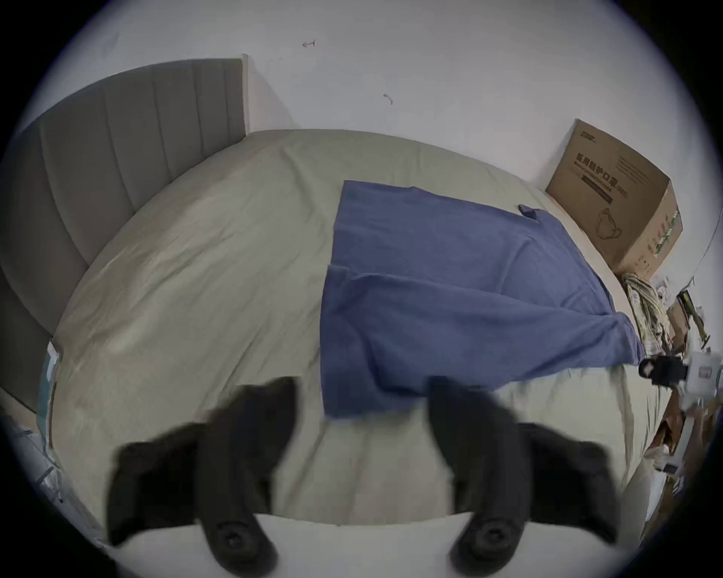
Query: depth of the spot at (x=275, y=147)
Use cm.
Result: 49.9 cm.
Query: How far does the camera sit from the spot at (x=489, y=165) (cm)?
Result: 73.0 cm.
Query: How far from the camera would you say the spot at (x=487, y=369) is (cm)?
Result: 16.6 cm.
Query: Depth of the spot at (x=366, y=359) from the viewer (cm)?
Result: 16.4 cm.
Query: what's the real distance the spot at (x=366, y=359) to the spot at (x=487, y=369)
Use cm.
Result: 11.2 cm.
Query: What's the distance between the spot at (x=321, y=187) and the spot at (x=489, y=165) (cm)?
Result: 83.1 cm.
